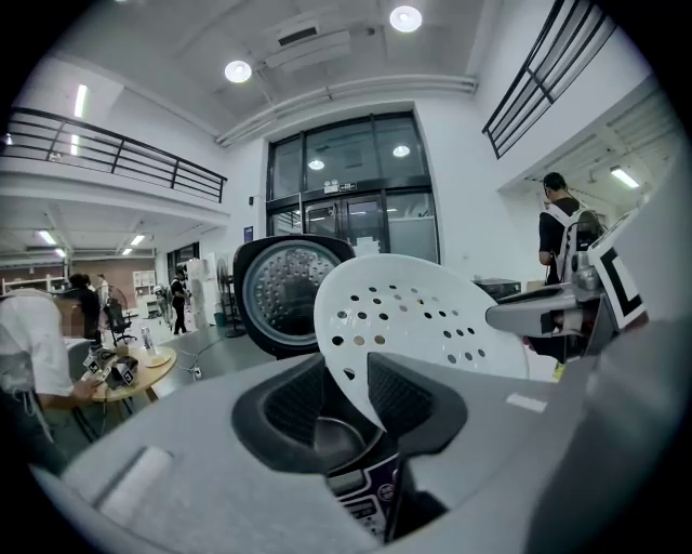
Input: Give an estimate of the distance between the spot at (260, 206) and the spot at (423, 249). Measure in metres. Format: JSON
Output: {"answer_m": 3.444}
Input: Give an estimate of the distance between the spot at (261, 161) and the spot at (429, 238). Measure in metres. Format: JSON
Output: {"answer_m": 3.964}
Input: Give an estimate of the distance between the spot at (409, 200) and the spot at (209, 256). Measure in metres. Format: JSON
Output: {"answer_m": 4.480}
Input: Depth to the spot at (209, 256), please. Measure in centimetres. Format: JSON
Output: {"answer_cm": 317.4}
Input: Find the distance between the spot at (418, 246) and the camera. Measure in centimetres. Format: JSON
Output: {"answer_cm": 277.0}
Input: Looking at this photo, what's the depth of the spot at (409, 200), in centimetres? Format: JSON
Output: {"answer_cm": 273.5}
